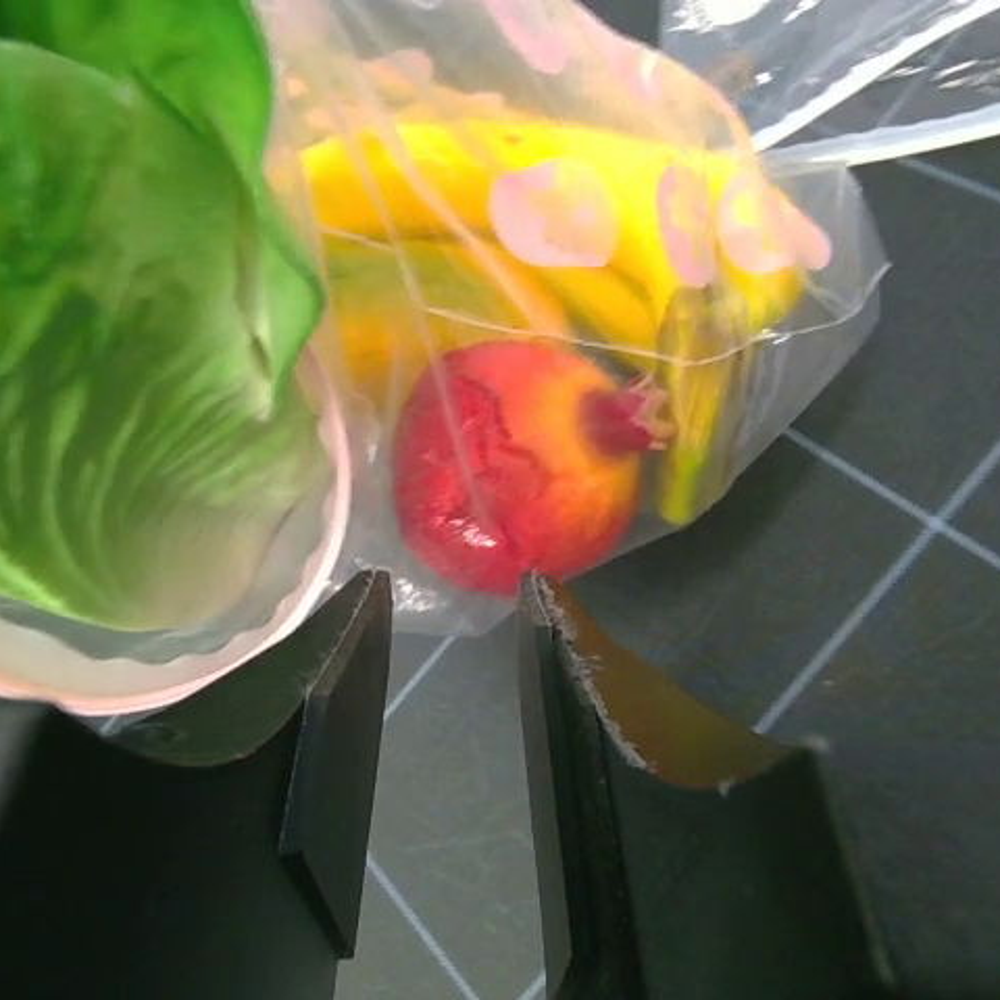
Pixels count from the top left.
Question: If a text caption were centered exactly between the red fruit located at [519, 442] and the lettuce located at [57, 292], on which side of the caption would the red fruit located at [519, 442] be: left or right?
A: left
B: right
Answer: B

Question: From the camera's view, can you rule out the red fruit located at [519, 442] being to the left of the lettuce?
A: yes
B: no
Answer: A

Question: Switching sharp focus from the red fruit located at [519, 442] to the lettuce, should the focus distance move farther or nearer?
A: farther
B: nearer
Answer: B

